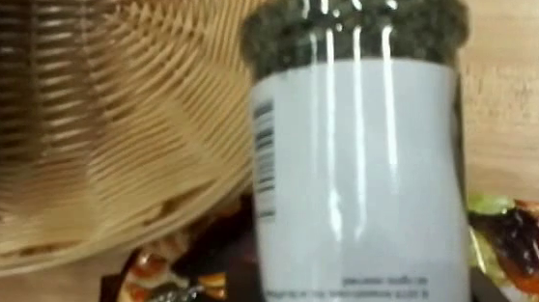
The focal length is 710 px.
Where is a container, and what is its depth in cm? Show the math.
Location: (351, 43)
Edge pixels: (256, 226), (467, 223)
Apparent size = sqrt((467 - 256)^2 + (226 - 223)^2) = 211 px
True size ≈ 4.1 cm
Depth = focal length * true size / apparent size = 710 * 4.1 / 211 = 13.8 cm
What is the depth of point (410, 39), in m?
0.13
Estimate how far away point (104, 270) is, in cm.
24.6
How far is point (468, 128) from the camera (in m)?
0.24
